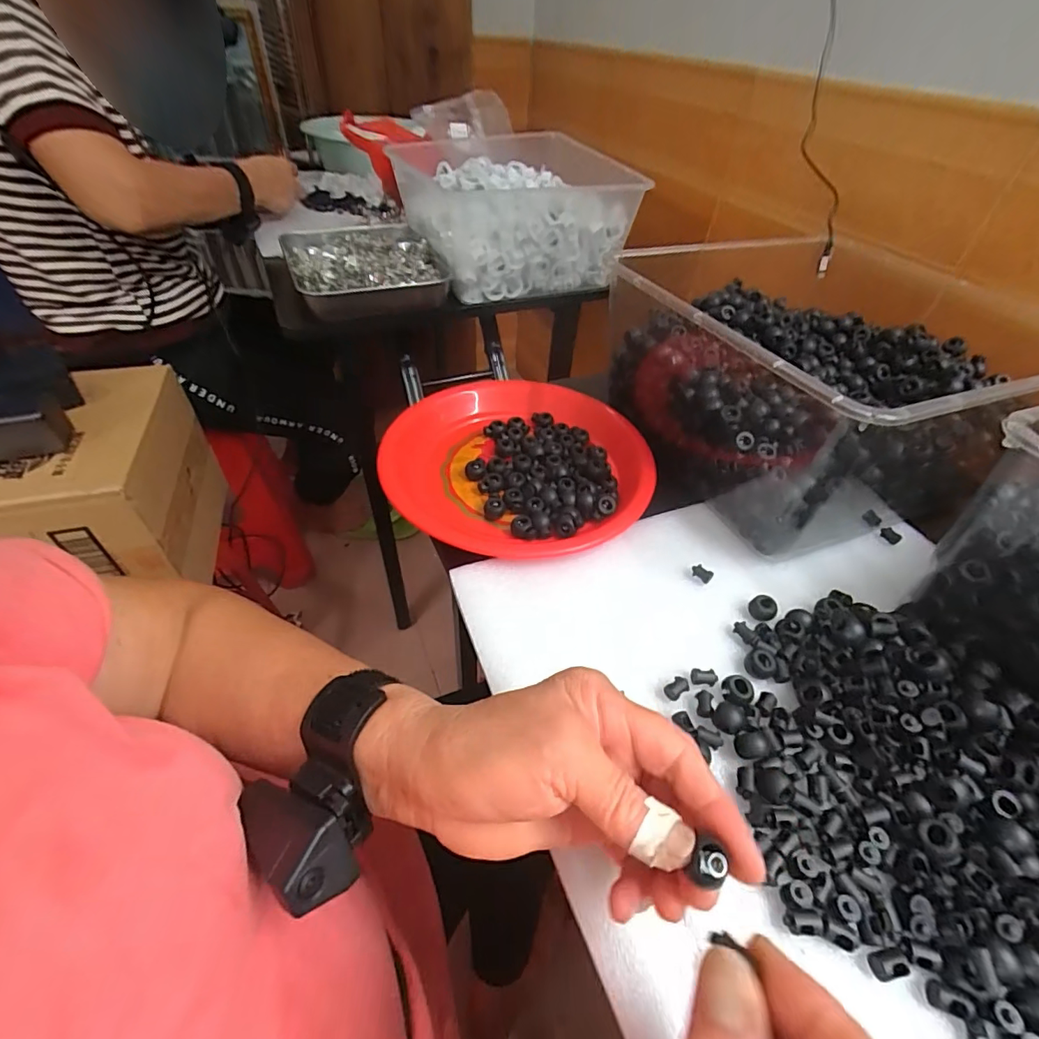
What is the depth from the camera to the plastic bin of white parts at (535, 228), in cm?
75.8
